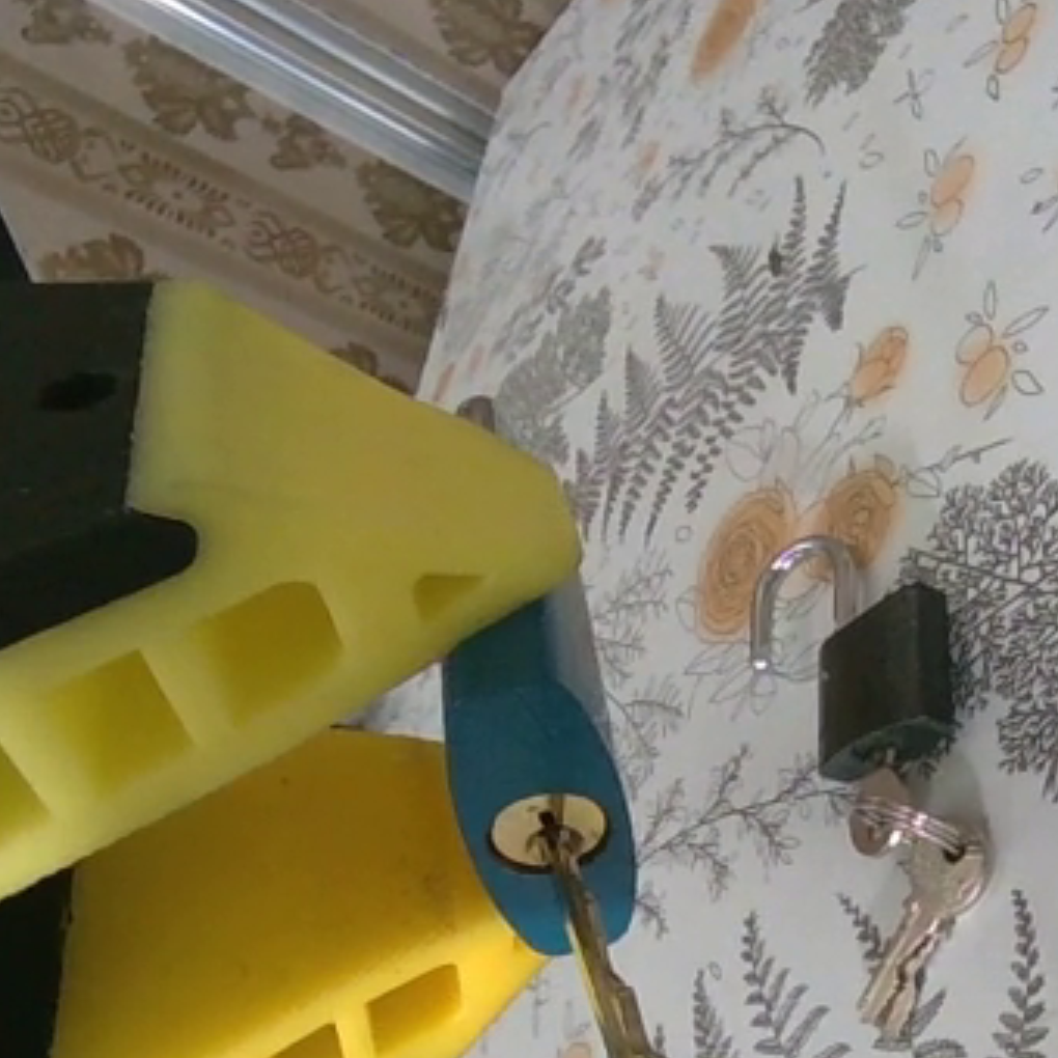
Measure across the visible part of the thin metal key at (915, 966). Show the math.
Actual size ≈ 3.3 cm
Edges: (894, 1034), (951, 853)
Size in the image = sqrt((951 - 894)^2 + (1034 - 853)^2) = 190 px
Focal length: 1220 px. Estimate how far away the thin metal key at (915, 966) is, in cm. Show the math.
Distance from the camera = focal length * actual size / size in the image = 1220 * 3.3 / 190 = 21.2 cm
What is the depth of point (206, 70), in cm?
69.2
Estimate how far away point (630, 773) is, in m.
0.319
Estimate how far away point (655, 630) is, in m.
0.331
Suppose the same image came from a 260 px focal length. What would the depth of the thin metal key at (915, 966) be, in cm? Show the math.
Distance from the camera = focal length * actual size / size in the image = 260 * 3.3 / 190 = 4.5 cm
